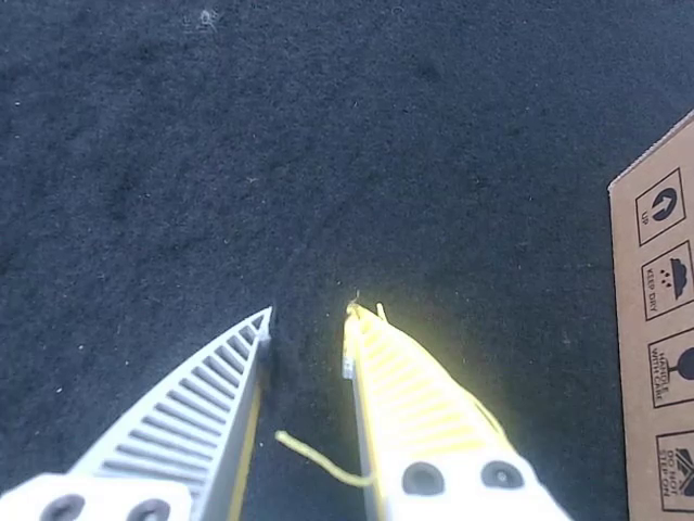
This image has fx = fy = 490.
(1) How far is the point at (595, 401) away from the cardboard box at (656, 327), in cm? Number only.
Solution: 3.5
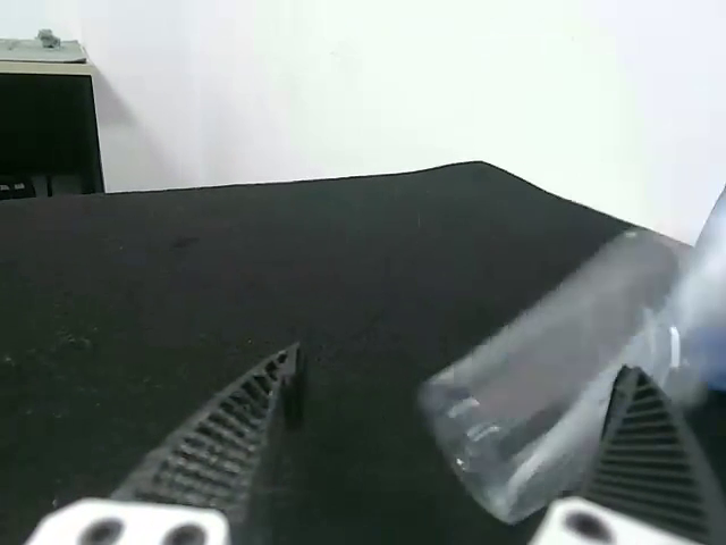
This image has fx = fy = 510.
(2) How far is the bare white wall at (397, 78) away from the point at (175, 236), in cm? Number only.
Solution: 40.7
